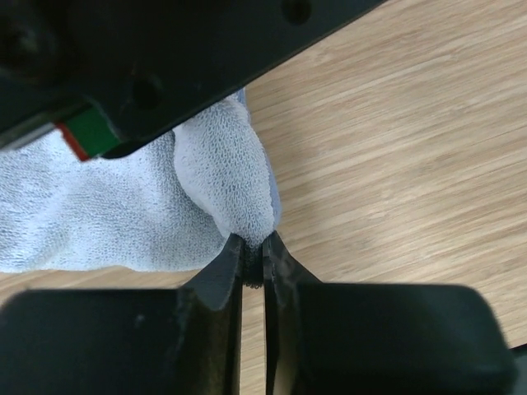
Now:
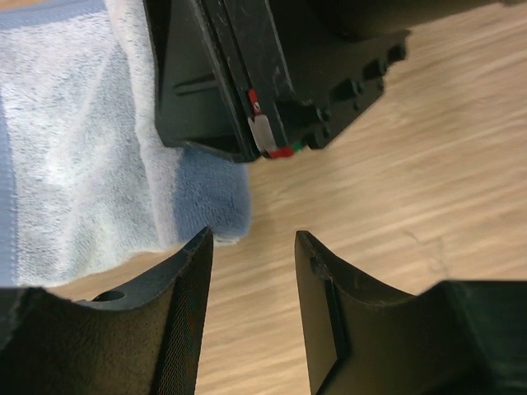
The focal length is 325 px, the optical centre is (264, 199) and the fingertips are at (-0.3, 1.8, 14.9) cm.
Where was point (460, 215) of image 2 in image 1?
[393, 157]
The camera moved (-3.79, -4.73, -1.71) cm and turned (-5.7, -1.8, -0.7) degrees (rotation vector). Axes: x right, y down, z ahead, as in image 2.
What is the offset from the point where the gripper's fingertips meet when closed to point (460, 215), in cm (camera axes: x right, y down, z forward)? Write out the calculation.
Match in image 1: (393, 157)
Lens distortion: small
With the camera's turn undone = (393, 157) rotated by (5.7, 1.8, 0.7) degrees = (408, 125)
Disparity in y = 125 - 215 = -90 px
Pixels from centre = 125 - 199 = -74 px
Depth = (focal length * move down - pixels from centre * move ahead) / disparity = (325 * (-4.73) - (-74) * (-1.71)) / (-90) = (-1537.25 - 126.54) / (-90) = -1663.79 / (-90) = 18.5 cm
Right of the camera: about 11.3 cm
Down from the camera: about 0.9 cm
From the fingertips = (right, down, depth) - fingertips = (11.3, 0.9, 18.5) - (-0.3, 1.8, 14.9) = (11.6, -0.9, 3.6) cm
Between the fingers? no
